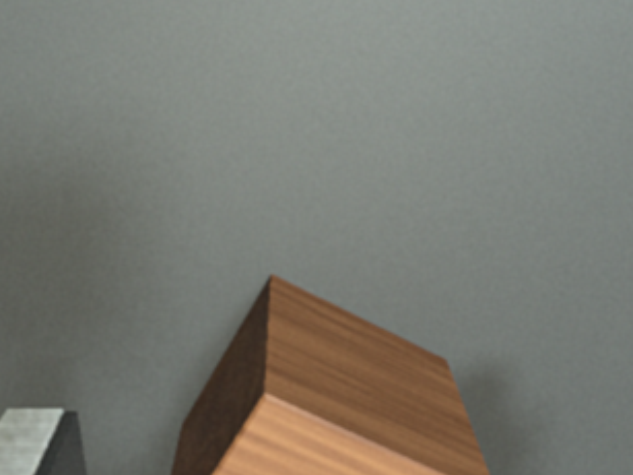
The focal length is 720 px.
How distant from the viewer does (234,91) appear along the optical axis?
0.128m

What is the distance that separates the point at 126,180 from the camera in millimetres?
133

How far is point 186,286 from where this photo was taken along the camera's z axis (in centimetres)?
14.2

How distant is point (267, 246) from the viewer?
5.50 inches

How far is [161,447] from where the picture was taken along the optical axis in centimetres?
15.7

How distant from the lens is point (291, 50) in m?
0.126

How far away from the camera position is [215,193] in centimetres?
13.5

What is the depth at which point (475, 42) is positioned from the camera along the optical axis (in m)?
0.126
